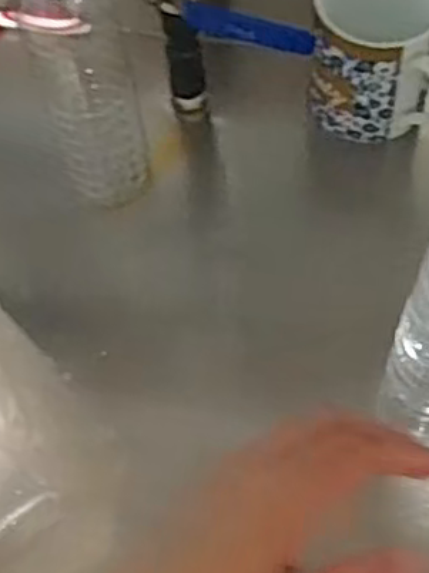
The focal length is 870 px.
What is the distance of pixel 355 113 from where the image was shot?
638 mm

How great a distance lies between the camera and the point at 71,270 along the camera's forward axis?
0.650m

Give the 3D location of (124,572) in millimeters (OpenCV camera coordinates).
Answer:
(-34, 107, 320)

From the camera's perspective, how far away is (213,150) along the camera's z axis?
0.727m

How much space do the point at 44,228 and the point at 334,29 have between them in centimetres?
24.4

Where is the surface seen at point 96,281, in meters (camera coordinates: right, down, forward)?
(-0.088, -0.003, 0.660)

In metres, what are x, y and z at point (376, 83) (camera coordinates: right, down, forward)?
(0.112, -0.139, 0.607)

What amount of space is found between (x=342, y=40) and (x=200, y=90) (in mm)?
124

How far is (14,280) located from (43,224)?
45mm

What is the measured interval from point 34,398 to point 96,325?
25.0cm

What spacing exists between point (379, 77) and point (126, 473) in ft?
1.102

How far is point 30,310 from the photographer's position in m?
0.632

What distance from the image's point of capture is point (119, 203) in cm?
66.5

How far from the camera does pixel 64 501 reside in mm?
441

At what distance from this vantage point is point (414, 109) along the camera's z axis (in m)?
0.638

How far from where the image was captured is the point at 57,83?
57.0 centimetres

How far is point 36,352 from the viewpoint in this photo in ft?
1.335
